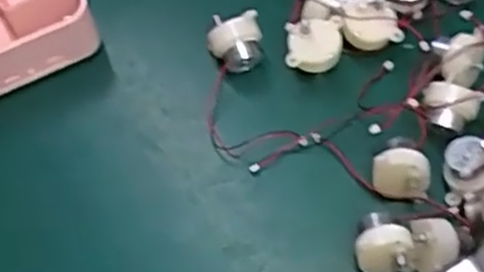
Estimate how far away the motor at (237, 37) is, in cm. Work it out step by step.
Endpoints: (245, 10), (245, 72)
Physical span ≈ 3.9 cm
Span in pixels = 72 − 10 = 62 px
Focal length ≈ 740 px
Depth = focal length × physical span / span in pixels = 740 × 3.9 / 62 = 46.5 cm
